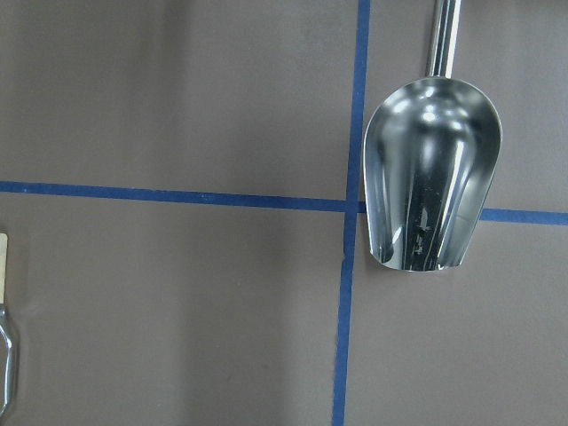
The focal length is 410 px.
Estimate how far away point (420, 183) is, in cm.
30.7
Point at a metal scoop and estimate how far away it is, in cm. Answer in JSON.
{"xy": [433, 173], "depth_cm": 30.4}
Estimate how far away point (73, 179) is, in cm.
36.3
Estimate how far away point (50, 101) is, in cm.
36.7
